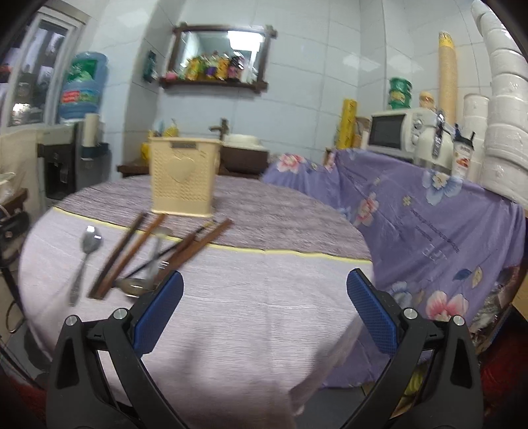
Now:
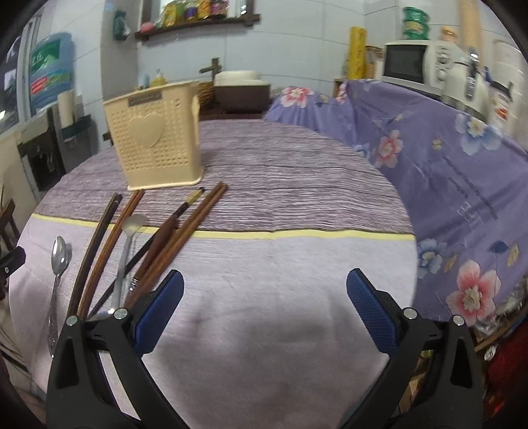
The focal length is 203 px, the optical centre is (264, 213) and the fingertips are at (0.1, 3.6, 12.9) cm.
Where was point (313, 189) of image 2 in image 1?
[295, 230]
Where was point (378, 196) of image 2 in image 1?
[345, 237]
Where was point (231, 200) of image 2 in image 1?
[235, 230]
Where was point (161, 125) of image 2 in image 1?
[192, 168]
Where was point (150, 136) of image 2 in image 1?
[181, 174]
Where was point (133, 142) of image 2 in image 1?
[167, 175]
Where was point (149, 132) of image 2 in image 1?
[182, 171]
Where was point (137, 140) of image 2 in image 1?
[170, 174]
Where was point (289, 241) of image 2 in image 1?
[275, 255]
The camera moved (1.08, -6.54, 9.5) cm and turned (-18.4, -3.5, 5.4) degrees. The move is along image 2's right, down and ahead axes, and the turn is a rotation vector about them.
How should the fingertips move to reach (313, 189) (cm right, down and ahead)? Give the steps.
In image 1: (295, 230)
Lens distortion: small
Corrected for the turn = (295, 230) rotated by (18.4, 3.5, -5.4) degrees = (307, 160)
Shift in y = 160 - 189 = -29 px
Pixels from centre = 160 - 213 = -53 px
Depth = (focal length * move down - pixels from centre * move ahead) / shift = (203 * (-6.54) - (-53) * 9.5) / (-29) = (-1327.62 - (-503.5)) / (-29) = -824.12 / (-29) = 28.4 cm
Right of the camera = (x - centre x) * depth / focal length = (313 - 264) * 28.4 / 203 = 6.9 cm
Down from the camera = (y - centre y) * depth / focal length = (189 - 213) * 28.4 / 203 = -3.4 cm
From the fingertips = (right, down, depth) - fingertips = (6.9, -3.4, 28.4) - (0.1, 3.6, 12.9) = (6.8, -7.0, 15.5) cm
Would closing now pinch that exact spot? no
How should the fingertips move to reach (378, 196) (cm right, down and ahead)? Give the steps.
In image 1: (345, 237)
Lens distortion: too large to triangulate
Depth by eye ≈ 28.4 cm
Right of the camera ≈ 17.9 cm
Down from the camera ≈ -2.7 cm
From the fingertips = (right, down, depth) - fingertips = (17.9, -2.7, 28.4) - (0.1, 3.6, 12.9) = (17.8, -6.3, 15.5) cm
Would closing now pinch that exact spot? no
